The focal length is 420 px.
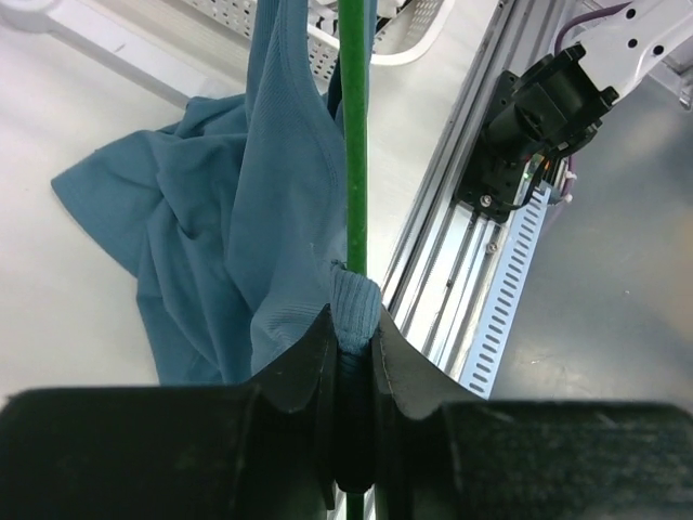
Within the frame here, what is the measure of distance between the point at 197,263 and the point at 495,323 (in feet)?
1.023

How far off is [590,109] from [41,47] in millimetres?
493

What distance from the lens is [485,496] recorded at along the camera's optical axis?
0.095ft

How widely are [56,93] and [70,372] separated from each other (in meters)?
0.244

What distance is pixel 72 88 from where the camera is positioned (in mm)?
378

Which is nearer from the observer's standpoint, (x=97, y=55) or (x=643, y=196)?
(x=97, y=55)

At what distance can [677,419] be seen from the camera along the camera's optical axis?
0.032 metres

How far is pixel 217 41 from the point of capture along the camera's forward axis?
431 millimetres

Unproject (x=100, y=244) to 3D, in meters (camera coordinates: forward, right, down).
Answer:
(0.357, -0.214, -0.014)

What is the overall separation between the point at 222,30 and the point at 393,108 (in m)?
0.199

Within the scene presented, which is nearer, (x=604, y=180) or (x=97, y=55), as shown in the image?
(x=97, y=55)

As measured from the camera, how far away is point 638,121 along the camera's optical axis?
1.973 ft

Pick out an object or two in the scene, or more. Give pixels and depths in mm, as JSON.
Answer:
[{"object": "aluminium frame rail", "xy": [455, 271], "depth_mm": 463}]

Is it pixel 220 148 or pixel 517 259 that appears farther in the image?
pixel 517 259

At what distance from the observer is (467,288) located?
18.06 inches

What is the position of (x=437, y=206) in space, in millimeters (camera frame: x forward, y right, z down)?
(472, 96, -61)

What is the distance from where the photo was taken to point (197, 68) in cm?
41.8

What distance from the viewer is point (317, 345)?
0.103 m
